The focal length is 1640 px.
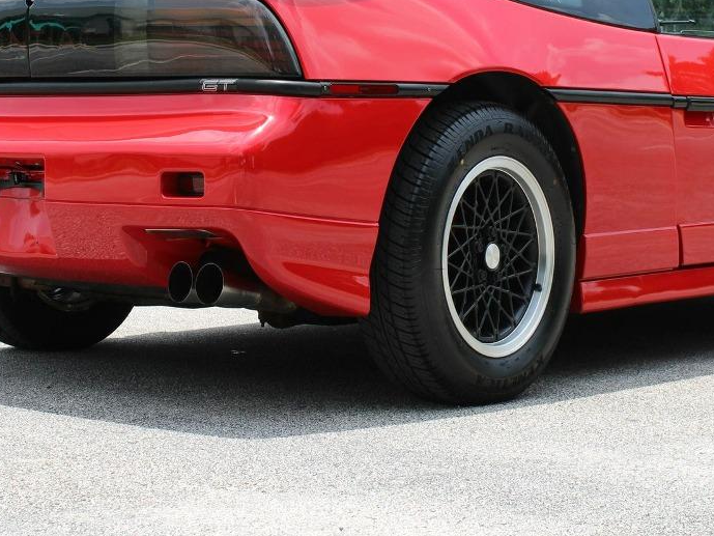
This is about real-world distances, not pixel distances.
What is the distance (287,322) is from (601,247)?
3.44 feet

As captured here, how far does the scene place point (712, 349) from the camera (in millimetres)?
5878

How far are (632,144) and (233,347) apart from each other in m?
1.67

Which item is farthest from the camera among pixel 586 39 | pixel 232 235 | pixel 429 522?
pixel 586 39

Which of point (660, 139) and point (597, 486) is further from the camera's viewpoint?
point (660, 139)

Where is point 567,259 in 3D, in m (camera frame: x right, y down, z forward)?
(0.62, -0.02, 4.84)

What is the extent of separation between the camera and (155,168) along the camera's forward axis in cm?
415

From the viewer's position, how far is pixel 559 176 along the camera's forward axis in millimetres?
4778

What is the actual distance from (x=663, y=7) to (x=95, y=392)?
2223 mm

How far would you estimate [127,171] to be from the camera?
4.19 m

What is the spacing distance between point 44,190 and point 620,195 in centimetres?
176

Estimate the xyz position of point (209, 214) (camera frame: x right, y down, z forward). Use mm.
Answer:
(-367, -135, 4102)

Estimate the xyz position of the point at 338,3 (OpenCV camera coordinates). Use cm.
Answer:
(-5, -69, 426)

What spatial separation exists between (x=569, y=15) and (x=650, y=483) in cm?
177

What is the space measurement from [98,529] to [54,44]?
1.66 m

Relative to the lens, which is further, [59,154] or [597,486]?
[59,154]

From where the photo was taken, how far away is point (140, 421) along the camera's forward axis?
4438 millimetres

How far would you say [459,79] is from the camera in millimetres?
4482

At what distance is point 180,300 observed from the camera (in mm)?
4266

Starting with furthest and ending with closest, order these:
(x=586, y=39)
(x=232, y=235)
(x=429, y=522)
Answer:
(x=586, y=39) → (x=232, y=235) → (x=429, y=522)

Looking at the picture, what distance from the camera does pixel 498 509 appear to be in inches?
136

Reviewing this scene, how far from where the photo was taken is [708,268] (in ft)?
17.8

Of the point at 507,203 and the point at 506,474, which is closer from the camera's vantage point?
the point at 506,474
